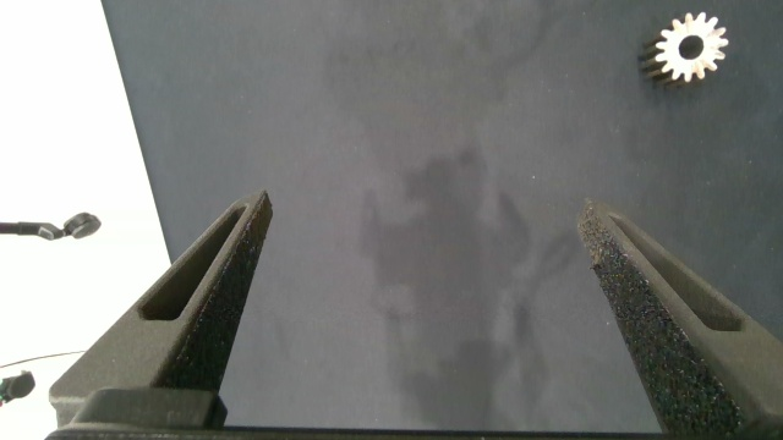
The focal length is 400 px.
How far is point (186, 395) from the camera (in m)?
0.062
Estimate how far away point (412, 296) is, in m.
0.338
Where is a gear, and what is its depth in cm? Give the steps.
Pixel: (683, 53)
Edge pixels: (665, 29), (704, 70)
Size in the image = √((704 - 665)² + (70 - 29)²) = 57 px
Physical size ≈ 3.7 cm
Distance = focal length × physical size / size in the image = 400 × 3.7 / 57 = 26.0 cm
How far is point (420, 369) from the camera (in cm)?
34.8
